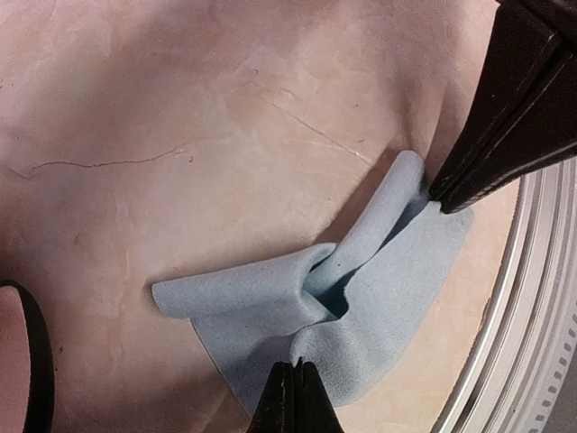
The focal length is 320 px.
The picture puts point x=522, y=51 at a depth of 2.5 inches.
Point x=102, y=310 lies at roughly 3.5 inches from the camera.
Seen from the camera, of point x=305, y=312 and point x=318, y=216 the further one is point x=318, y=216.
